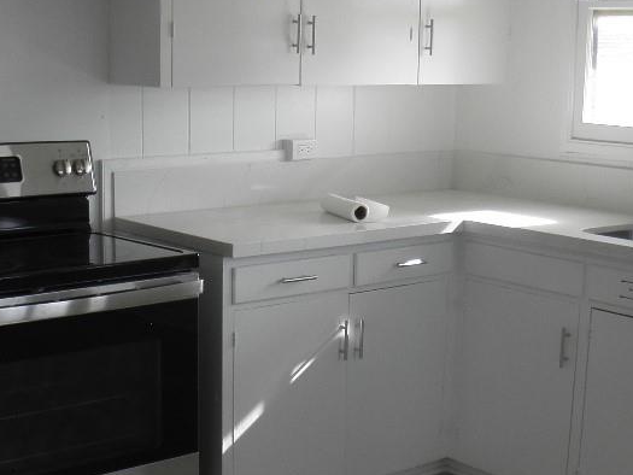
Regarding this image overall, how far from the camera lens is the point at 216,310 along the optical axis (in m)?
3.28

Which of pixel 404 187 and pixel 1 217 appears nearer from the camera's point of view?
pixel 1 217

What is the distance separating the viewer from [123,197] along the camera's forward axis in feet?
11.9

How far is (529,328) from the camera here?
3677 millimetres

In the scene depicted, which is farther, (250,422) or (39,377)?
(250,422)

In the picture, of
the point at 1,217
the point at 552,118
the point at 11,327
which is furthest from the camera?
the point at 552,118

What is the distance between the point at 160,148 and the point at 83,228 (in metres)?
0.41

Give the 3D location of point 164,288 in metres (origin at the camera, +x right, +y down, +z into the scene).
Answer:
(-0.39, 0.13, 3.02)

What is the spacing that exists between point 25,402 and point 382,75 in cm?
172

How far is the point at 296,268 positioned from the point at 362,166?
0.98 meters

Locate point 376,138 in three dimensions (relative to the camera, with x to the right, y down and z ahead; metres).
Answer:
(0.21, -0.36, 4.33)

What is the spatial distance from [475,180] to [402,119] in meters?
0.38

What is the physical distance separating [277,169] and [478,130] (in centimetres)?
91

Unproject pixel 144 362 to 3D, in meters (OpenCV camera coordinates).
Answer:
(-0.45, 0.33, 3.05)

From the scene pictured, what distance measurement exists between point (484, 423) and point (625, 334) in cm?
65

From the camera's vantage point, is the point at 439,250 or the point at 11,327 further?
the point at 439,250

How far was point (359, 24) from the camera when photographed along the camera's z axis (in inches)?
150

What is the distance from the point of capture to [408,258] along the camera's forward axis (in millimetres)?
3701

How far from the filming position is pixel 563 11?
4.21m

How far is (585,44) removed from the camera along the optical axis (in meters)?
4.16

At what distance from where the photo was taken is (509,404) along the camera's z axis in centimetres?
377

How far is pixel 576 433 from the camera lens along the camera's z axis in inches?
141

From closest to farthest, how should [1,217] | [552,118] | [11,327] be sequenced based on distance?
[11,327], [1,217], [552,118]
